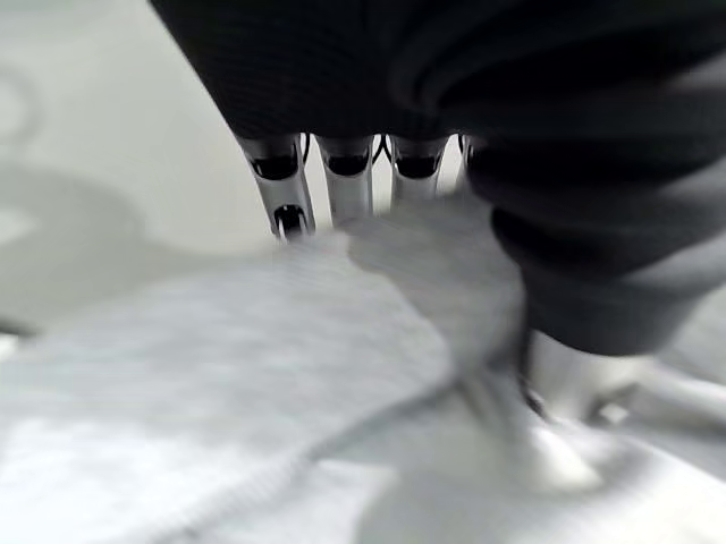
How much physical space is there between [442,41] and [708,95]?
4.9 cm

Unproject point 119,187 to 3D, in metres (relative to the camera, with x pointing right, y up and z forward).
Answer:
(-0.339, 0.142, 0.481)

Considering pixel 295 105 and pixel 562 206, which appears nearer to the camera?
pixel 562 206

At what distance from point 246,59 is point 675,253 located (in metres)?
0.14

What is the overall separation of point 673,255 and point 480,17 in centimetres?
6.5

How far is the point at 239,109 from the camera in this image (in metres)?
0.15

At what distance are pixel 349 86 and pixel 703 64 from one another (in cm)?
10.0

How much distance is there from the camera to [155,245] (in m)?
0.47

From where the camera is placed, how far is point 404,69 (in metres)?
0.08

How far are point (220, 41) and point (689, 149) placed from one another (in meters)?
0.13

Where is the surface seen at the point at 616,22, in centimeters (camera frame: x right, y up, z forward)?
(3.8, 4.2, 5.5)

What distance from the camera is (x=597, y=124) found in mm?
64

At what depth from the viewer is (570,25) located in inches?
2.19

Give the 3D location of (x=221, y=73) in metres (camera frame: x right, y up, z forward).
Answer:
(-0.055, 0.081, 0.131)

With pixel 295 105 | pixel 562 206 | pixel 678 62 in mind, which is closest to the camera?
pixel 678 62

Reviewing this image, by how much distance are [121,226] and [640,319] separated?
555 millimetres

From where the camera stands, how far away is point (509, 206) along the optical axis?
0.09 m

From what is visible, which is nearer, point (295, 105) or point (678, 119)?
point (678, 119)

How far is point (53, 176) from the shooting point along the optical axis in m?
0.47

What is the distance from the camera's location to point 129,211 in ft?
1.56

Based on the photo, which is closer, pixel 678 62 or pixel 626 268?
pixel 678 62

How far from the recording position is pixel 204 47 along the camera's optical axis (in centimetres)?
12.2

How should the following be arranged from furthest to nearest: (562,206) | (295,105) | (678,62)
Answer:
(295,105), (562,206), (678,62)
